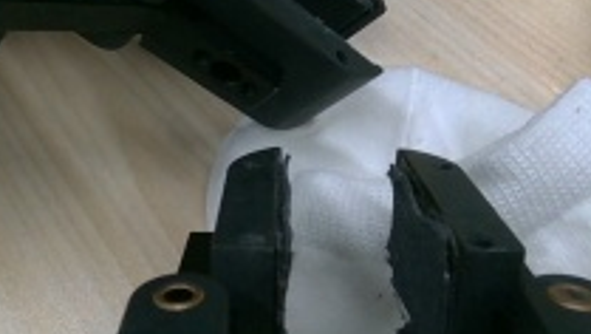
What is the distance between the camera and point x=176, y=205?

5.2 inches.

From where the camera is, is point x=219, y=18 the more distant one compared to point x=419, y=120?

Nope.

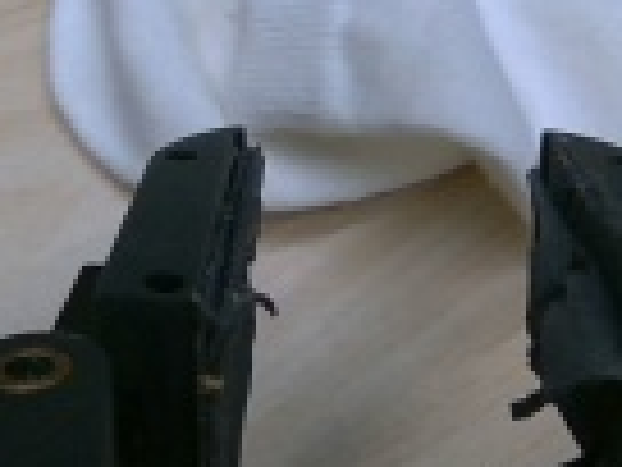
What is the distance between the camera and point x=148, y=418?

3.0 inches.

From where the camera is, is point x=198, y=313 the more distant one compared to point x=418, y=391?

Nope.

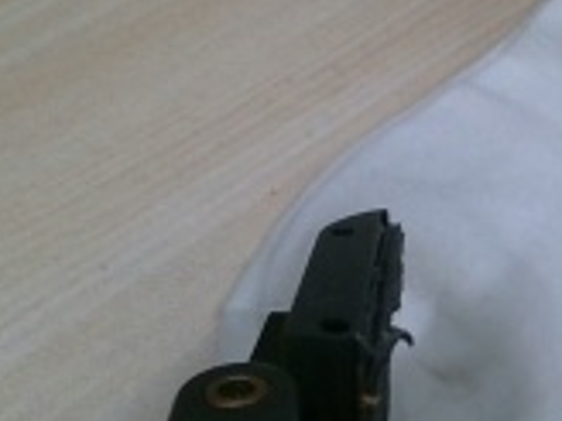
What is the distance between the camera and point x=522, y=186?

5.4 inches.

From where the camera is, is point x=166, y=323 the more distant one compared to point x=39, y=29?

Nope.

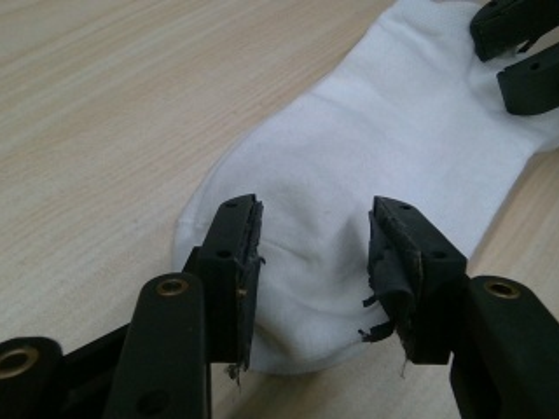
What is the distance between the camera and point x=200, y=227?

4.2 inches.

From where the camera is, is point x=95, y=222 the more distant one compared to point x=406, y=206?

Yep.

